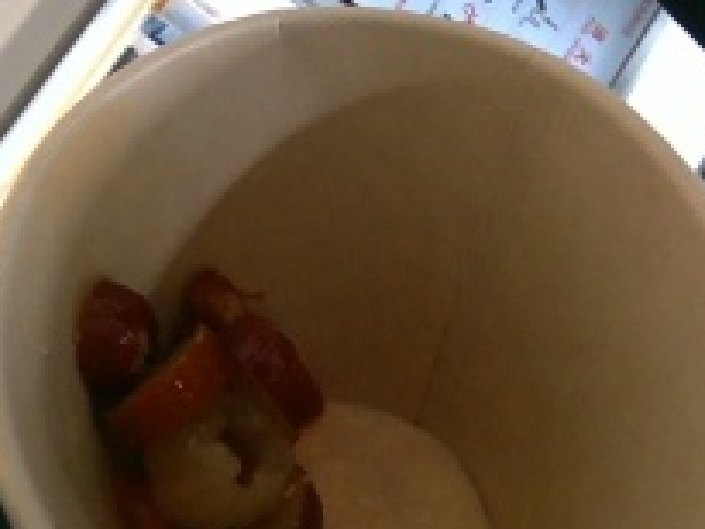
distance from camera to the cup located at column 500, row 262	119 mm
depth to the point at column 32, row 15	1305 mm
z offset the point at column 445, row 266 from the point at column 514, row 152	27 mm
the point at column 662, row 42 rearward offset from the point at column 170, row 314	1644 mm
